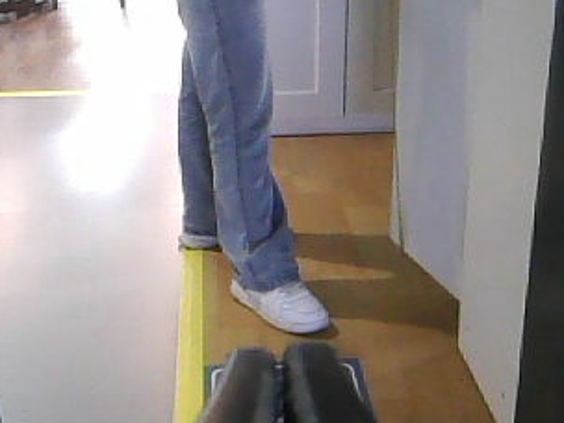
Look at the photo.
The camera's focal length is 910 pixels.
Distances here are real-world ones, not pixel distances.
Measure how far the point at x=88, y=288 and the point at x=414, y=366 are from each other. A rough figure will do. Reply in plain English.
=> Looks like 0.8 m.
Order the point at x=19, y=394 and the point at x=88, y=288 by distance to the camera: which is closest? Reply in plain English.
=> The point at x=19, y=394, by the look of it.
Is the point at x=344, y=245 or is the point at x=548, y=197 the farther one from the camera? Reply in plain English.
=> The point at x=344, y=245.
Could you estimate how far the point at x=223, y=141 is from the camera? A rough figure will do. Reply in plain English.
=> I'd say 1.9 m.
How far into the scene is the point at x=358, y=282, counting from the camera? A rough figure will do. Reply in plain English.
=> About 2.1 m.
